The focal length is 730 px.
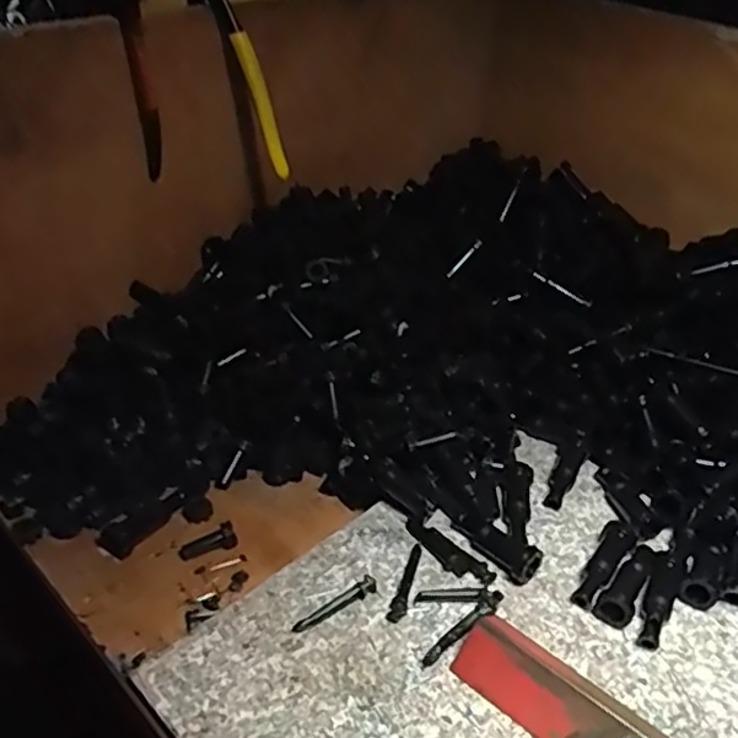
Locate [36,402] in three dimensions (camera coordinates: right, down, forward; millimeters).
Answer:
(-265, 28, 603)

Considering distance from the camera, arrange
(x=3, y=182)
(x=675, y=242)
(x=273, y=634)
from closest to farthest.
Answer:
(x=273, y=634)
(x=3, y=182)
(x=675, y=242)

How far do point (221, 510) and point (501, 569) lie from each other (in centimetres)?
21.6

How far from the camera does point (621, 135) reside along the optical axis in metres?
0.733

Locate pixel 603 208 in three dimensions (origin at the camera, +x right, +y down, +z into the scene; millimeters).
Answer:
(237, -162, 729)

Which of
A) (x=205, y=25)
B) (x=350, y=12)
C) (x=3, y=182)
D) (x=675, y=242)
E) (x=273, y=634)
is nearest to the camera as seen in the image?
(x=273, y=634)

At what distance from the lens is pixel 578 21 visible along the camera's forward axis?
723 mm

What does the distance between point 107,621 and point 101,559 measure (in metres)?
0.059

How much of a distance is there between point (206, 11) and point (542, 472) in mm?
429

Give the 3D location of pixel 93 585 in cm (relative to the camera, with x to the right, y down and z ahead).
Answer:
(-18.4, 14.6, 49.8)

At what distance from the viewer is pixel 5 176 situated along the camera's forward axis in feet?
1.611

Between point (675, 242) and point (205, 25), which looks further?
point (675, 242)

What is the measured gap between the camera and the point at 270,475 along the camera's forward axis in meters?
0.588

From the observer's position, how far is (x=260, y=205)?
0.668 meters

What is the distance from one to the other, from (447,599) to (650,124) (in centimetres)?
51.4

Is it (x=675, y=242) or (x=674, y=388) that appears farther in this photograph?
(x=675, y=242)

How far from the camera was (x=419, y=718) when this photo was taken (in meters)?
0.397

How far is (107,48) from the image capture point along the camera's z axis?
500 millimetres

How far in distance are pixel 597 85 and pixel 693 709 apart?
1.919 feet

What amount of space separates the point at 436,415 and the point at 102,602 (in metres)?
0.267

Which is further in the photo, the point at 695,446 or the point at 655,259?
the point at 655,259

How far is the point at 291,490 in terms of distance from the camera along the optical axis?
22.72 inches

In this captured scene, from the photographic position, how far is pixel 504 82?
0.795 metres
